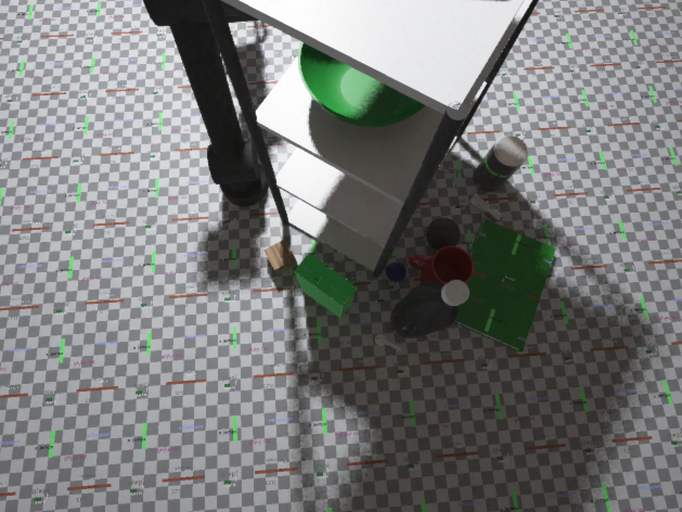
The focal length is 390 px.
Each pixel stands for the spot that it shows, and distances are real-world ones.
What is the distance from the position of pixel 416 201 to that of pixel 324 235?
39.9 cm

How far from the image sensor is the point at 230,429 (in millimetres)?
700

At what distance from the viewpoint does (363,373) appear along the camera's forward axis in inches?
28.78

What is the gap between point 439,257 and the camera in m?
0.765

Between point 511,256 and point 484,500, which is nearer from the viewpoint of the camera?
point 484,500

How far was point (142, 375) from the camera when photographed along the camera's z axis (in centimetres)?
72.2

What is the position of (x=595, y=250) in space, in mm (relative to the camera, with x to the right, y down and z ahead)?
(531, -12, 806)

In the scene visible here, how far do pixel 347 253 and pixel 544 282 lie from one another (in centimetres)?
39.4

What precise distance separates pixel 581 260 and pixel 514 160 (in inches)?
10.57

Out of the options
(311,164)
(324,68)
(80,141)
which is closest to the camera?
(324,68)

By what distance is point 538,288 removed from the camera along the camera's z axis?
760 mm

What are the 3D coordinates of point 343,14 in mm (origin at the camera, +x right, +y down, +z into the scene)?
(2, -185, 297)

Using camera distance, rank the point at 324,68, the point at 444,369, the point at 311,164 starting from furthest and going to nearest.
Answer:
1. the point at 444,369
2. the point at 311,164
3. the point at 324,68

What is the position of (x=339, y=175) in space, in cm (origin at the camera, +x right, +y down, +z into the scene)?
(-0.2, -13.4, 64.0)

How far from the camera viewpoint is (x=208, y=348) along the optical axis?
2.418 ft

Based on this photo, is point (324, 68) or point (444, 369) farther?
point (444, 369)

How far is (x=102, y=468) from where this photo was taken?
0.679m

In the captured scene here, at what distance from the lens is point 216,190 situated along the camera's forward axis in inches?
32.47

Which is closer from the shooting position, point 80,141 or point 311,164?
point 311,164

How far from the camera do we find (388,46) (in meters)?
0.290

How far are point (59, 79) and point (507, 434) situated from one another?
1.220 m

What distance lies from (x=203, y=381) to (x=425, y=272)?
46.6cm

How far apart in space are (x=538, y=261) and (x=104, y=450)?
0.889m
